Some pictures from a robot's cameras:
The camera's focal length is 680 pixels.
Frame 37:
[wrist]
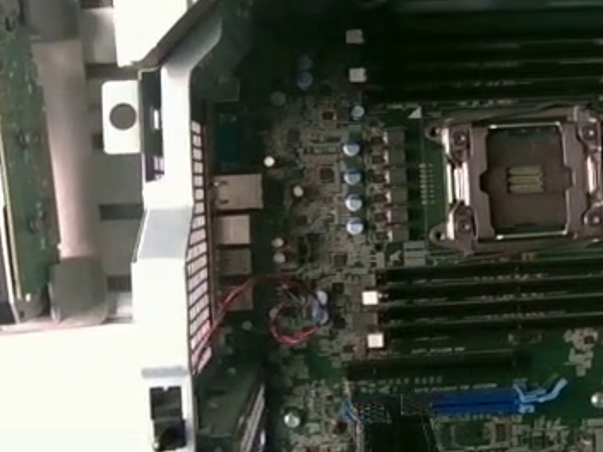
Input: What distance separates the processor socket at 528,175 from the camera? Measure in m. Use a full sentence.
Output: From where the picture was taken, the processor socket at 528,175 is about 0.350 m away.
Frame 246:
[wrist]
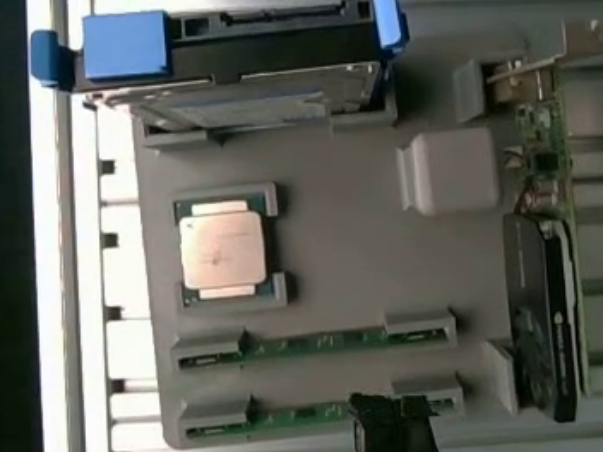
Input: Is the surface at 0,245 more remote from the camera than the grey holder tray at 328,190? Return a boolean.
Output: True
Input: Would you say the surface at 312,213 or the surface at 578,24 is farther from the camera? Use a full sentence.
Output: Of the pair the surface at 312,213 and the surface at 578,24, the one farther out is the surface at 312,213.
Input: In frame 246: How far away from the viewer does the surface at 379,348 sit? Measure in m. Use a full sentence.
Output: The estimated depth of the surface at 379,348 from the camera is 0.364 m.
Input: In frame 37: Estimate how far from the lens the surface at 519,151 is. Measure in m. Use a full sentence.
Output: The estimated depth of the surface at 519,151 from the camera is 0.350 m.
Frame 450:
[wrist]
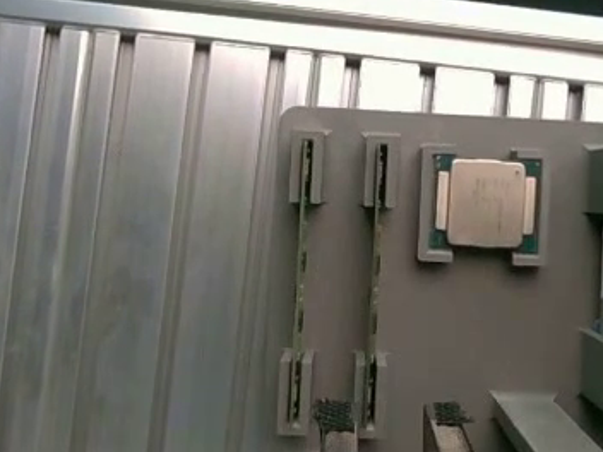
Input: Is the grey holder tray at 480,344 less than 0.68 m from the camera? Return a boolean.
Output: True
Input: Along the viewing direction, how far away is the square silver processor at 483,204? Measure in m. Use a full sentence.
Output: The camera is separated from the square silver processor at 483,204 by 0.328 m.
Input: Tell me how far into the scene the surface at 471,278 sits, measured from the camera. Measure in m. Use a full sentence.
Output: From the lens, the surface at 471,278 is about 0.343 m away.
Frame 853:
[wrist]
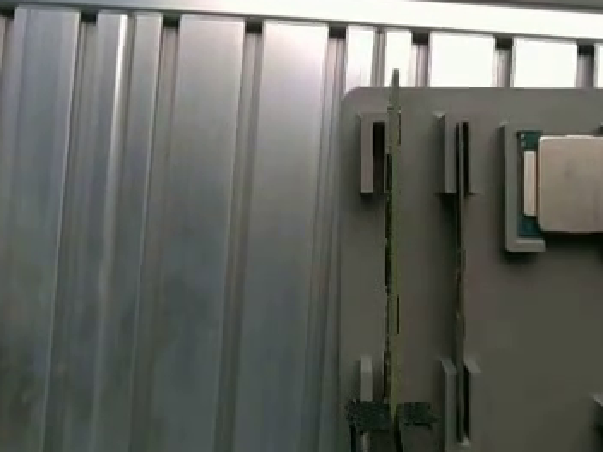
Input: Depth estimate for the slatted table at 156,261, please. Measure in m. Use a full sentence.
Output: Looking through the camera, the slatted table at 156,261 is about 0.325 m away.
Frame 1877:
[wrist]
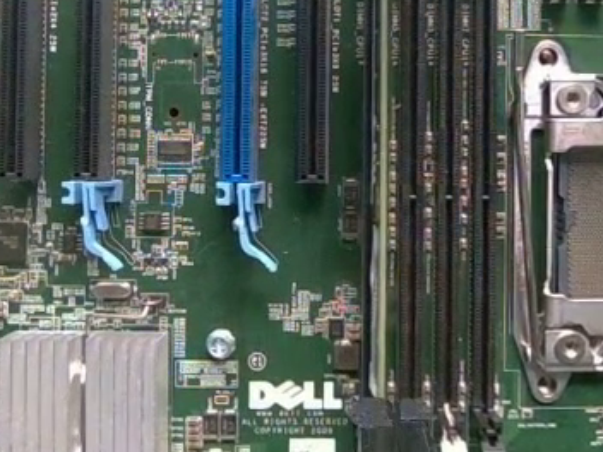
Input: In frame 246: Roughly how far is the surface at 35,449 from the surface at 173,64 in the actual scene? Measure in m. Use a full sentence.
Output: Measured point to point, the surface at 35,449 and the surface at 173,64 are 1.217 m apart.
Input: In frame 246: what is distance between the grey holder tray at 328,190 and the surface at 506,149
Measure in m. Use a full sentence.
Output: The distance of the grey holder tray at 328,190 from the surface at 506,149 is about 0.097 m.
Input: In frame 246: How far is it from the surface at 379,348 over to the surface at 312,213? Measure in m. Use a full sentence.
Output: distance from the surface at 379,348 to the surface at 312,213 is roughly 0.080 m
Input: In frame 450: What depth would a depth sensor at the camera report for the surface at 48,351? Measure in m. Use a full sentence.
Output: Seen from the camera, the surface at 48,351 lies at a depth of 0.365 m.
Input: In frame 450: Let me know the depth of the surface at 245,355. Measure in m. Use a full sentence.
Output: The surface at 245,355 is at a depth of 0.359 m.
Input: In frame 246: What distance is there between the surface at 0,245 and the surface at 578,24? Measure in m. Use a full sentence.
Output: The segment joining the surface at 0,245 and the surface at 578,24 has a length of 1.209 m.
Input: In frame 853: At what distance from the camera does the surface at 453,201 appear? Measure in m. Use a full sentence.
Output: The surface at 453,201 has a depth from the camera of 0.306 m.
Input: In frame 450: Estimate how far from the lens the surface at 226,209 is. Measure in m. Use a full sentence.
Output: The surface at 226,209 is at a depth of 0.357 m.
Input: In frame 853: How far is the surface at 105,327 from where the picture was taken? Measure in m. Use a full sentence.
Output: The surface at 105,327 has a depth from the camera of 0.328 m.
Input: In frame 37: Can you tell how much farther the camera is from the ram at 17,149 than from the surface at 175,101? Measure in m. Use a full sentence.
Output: The distance from the camera to the ram at 17,149 exceeds that to the surface at 175,101 by 0.094 m.
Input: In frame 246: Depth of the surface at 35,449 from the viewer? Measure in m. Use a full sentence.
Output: The estimated depth of the surface at 35,449 from the camera is 1.268 m.
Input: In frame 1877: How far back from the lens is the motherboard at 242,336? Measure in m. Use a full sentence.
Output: From where the picture was taken, the motherboard at 242,336 is about 0.198 m away.
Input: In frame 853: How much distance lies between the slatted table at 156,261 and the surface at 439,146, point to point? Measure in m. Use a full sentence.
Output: The segment joining the slatted table at 156,261 and the surface at 439,146 has a length of 0.142 m.
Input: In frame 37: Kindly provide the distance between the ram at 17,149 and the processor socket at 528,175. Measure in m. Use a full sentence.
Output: The distance from the ram at 17,149 to the processor socket at 528,175 is 0.253 m.
